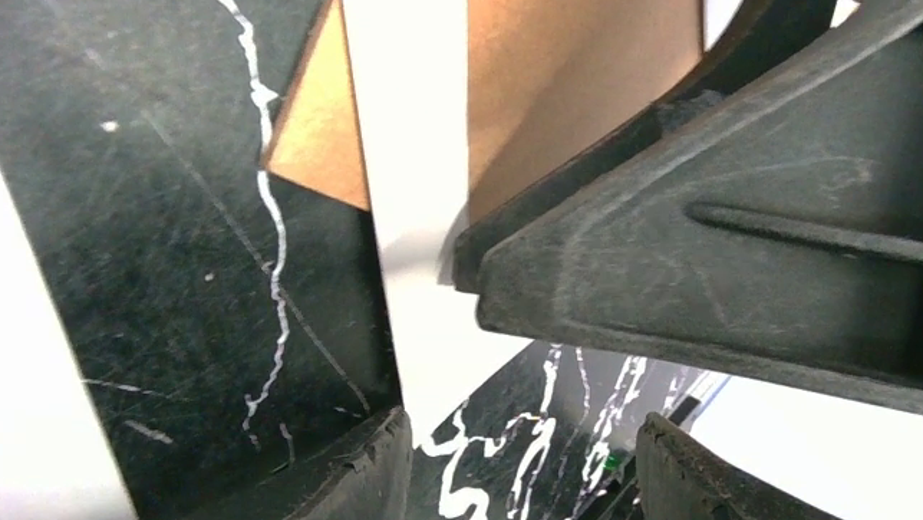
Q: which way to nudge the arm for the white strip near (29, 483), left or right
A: left
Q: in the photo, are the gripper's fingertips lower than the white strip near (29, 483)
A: no
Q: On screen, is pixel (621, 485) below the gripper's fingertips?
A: yes
